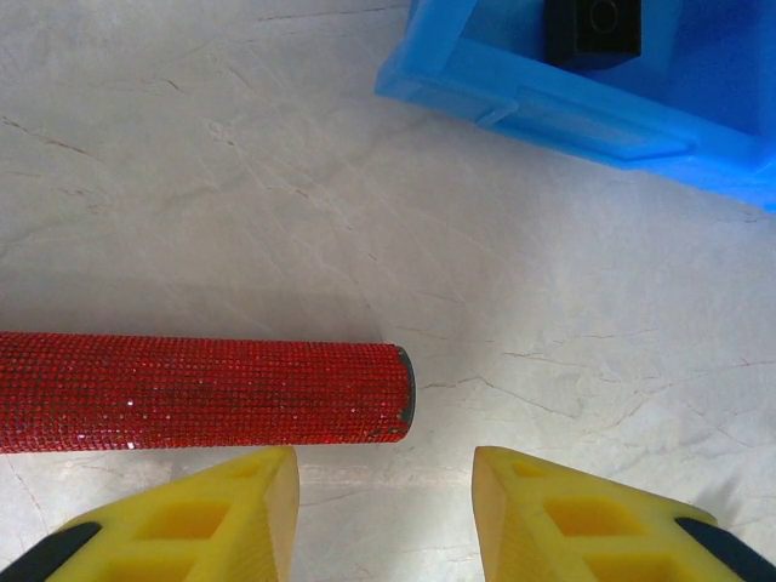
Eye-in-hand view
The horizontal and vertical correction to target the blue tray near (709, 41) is 5.5 inches right and 3.2 inches up.
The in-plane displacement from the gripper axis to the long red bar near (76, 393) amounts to 3.7 inches left and 0.8 inches down.
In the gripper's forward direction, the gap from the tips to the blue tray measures 6.3 inches.
